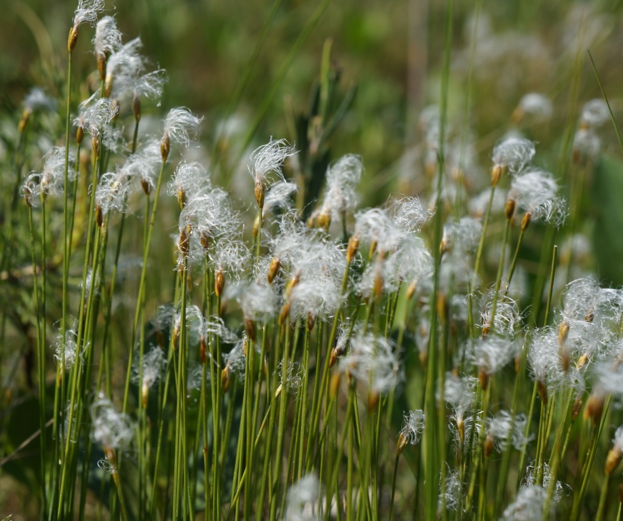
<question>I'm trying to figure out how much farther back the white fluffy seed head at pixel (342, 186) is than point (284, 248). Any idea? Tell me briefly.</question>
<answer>About 2.1 inches.</answer>
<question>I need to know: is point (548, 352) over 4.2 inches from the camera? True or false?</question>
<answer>true</answer>
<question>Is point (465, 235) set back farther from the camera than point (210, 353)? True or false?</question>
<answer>true</answer>
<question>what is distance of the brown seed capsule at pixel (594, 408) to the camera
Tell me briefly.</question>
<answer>Somewhere near 9.2 inches.</answer>
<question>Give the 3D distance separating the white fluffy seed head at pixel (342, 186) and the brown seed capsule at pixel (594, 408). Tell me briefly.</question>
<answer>Looks like 4.2 inches.</answer>
